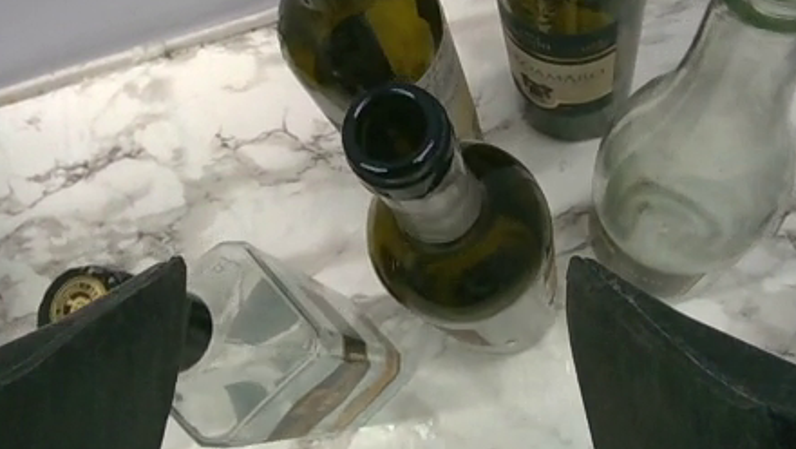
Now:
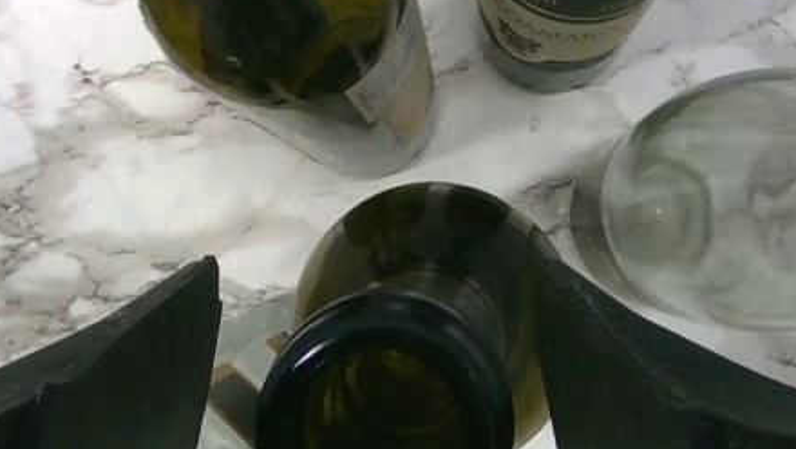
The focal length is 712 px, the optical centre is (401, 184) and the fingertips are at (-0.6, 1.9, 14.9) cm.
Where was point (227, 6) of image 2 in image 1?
[330, 35]
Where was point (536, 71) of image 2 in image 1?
[557, 118]
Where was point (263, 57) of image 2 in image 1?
[353, 70]
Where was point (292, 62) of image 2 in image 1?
[370, 73]
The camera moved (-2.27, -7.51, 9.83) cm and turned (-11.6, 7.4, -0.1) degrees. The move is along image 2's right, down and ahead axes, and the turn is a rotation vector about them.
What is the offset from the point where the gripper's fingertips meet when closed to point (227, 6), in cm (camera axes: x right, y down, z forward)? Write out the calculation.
Match in image 1: (330, 35)
Lens distortion: small
Without the rotation = (330, 35) rotated by (11.6, -7.4, 0.1) degrees = (227, -130)
Shift in y = -130 − 6 = -136 px
Pixels from centre = -130 − 184 = -314 px
Depth = (focal length × move down − pixels from centre × move ahead) ÷ shift = (712 × (-7.51) − (-314) × 9.83) ÷ (-136) = (-5347.12 − (-3086.62)) ÷ (-136) = -2260.5 ÷ (-136) = 16.6 cm
Right of the camera = (x − centre x) × depth ÷ focal length = (227 − 401) × 16.6 ÷ 712 = -4.1 cm
Down from the camera = (y − centre y) × depth ÷ focal length = (6 − 184) × 16.6 ÷ 712 = -4.2 cm
From the fingertips = (right, down, depth) − fingertips = (-4.1, -4.2, 16.6) − (-0.6, 1.9, 14.9) = (-3.5, -6.1, 1.7) cm
Is that point where the fingertips would close? no
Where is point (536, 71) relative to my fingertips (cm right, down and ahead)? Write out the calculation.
Match in image 1: (557, 118)
Lens distortion: small
Without the rotation = (557, 118) rotated by (11.6, -7.4, 0.1) degrees = (467, -29)
Shift in y = -29 − 71 = -100 px
Pixels from centre = -29 − 184 = -213 px
Depth = (focal length × move down − pixels from centre × move ahead) ÷ shift = (712 × (-7.51) − (-213) × 9.83) ÷ (-100) = (-5347.12 − (-2093.79)) ÷ (-100) = -3253.33 ÷ (-100) = 32.5 cm
Right of the camera = (x − centre x) × depth ÷ focal length = (536 − 401) × 32.5 ÷ 712 = 6.2 cm
Down from the camera = (y − centre y) × depth ÷ focal length = (71 − 184) × 32.5 ÷ 712 = -5.2 cm
From the fingertips = (right, down, depth) − fingertips = (6.2, -5.2, 32.5) − (-0.6, 1.9, 14.9) = (6.8, -7.1, 17.6) cm
Is that point where the fingertips would close? no
